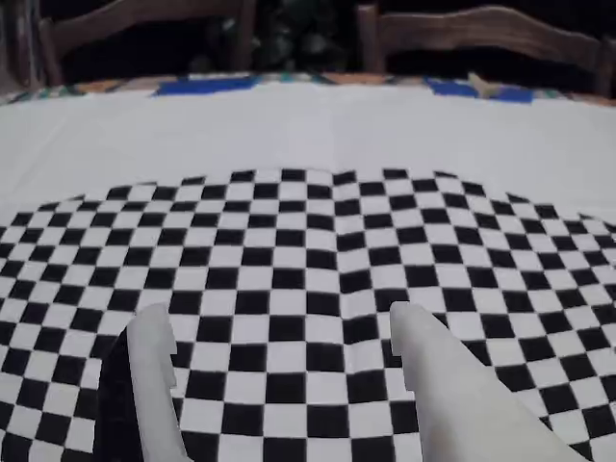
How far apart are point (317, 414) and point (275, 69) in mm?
904

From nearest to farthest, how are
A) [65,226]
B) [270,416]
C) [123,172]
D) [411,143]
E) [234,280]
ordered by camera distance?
[270,416]
[234,280]
[65,226]
[123,172]
[411,143]

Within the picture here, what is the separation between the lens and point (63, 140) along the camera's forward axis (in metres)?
0.47

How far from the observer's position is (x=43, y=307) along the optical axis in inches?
11.09

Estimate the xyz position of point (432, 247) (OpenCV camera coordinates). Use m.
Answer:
(0.058, 0.014, 0.349)

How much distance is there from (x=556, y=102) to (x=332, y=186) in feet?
1.21

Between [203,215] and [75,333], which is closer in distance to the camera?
[75,333]

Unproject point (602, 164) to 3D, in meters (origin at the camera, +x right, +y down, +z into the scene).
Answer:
(0.262, -0.065, 0.479)

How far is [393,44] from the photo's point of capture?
0.68m

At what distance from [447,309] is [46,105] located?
55.4 centimetres

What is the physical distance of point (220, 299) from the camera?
30.3cm

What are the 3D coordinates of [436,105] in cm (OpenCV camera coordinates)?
(10.0, -13.5, 56.4)

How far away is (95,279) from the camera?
0.31m

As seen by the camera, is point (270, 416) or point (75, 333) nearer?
point (270, 416)

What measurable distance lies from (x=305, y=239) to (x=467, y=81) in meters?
0.39

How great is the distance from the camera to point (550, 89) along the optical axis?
2.312 ft

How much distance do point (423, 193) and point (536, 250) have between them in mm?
99

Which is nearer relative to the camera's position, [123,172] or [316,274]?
[316,274]

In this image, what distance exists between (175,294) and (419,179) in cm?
21.4

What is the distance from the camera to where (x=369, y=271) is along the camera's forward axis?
1.080 feet

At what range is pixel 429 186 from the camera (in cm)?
41.4

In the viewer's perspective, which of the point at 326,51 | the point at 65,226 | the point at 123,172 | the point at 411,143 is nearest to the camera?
the point at 65,226

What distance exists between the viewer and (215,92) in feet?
1.87
